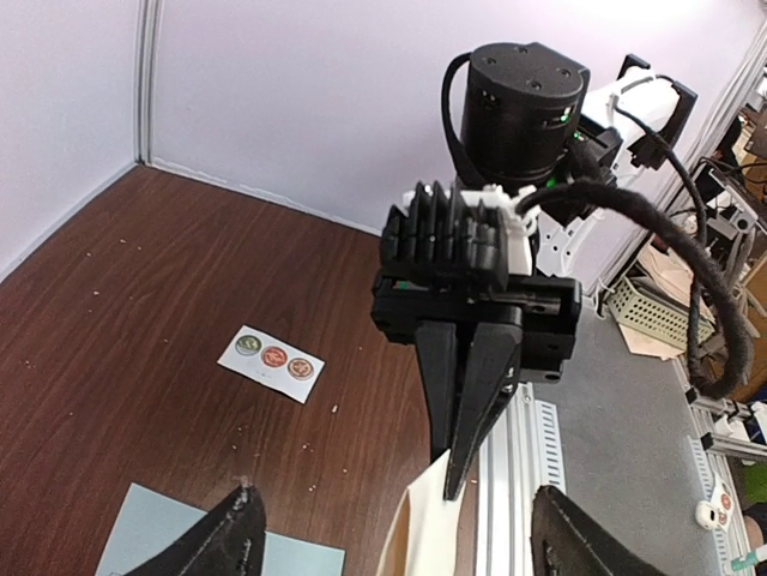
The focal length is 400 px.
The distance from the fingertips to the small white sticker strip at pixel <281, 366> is 39.8 cm.
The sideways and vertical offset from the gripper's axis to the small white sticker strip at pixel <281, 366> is 13.9 cm left and 17.7 cm down.
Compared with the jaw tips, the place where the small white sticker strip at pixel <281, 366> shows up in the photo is higher.
